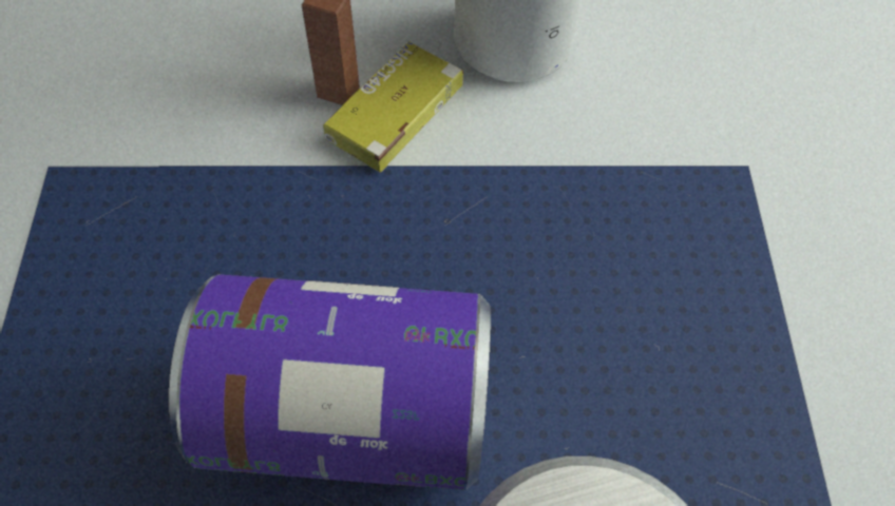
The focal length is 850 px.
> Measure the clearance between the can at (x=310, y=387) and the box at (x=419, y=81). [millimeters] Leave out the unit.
91
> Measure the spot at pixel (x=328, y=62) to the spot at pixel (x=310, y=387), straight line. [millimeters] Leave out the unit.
192
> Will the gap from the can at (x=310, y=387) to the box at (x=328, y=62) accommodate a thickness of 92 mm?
Yes
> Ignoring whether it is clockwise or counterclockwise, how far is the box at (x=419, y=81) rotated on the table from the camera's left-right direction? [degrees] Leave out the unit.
54
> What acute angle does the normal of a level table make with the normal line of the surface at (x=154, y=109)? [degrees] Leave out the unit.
0
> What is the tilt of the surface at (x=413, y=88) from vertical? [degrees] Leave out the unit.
90
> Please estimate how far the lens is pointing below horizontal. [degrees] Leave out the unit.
59
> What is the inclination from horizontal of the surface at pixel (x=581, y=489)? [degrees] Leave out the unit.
0
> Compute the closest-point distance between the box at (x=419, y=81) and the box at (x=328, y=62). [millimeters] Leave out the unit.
4
